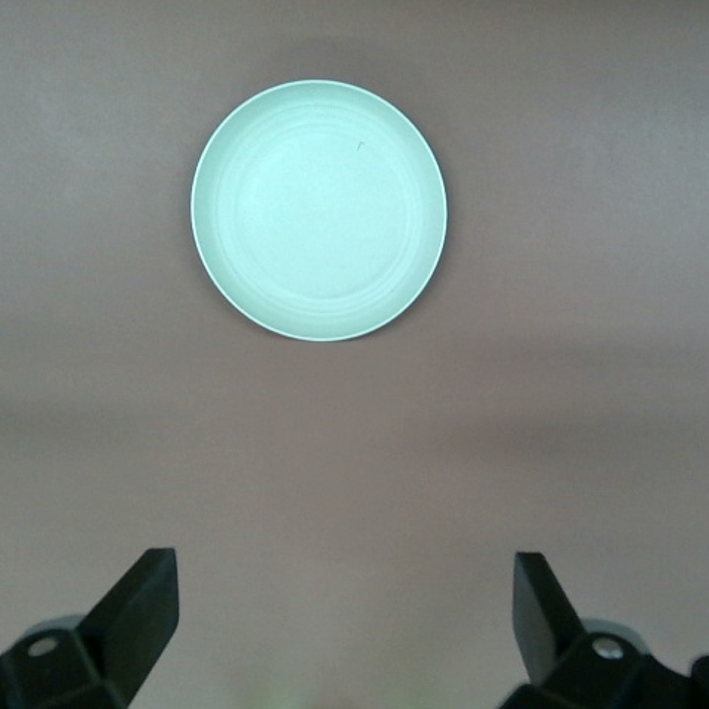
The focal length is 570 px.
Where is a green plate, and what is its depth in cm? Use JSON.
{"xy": [319, 210], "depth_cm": 52.6}
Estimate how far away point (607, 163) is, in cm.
53.4
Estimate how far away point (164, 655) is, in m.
0.63
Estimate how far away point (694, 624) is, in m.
0.65
